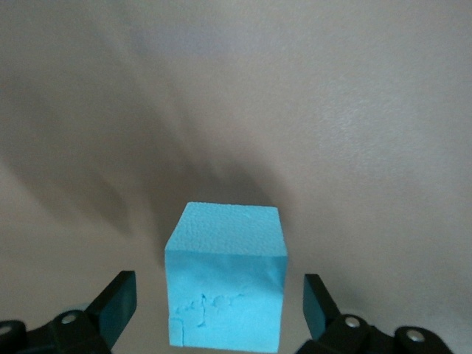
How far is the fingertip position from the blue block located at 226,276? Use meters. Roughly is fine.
About 0.04 m.

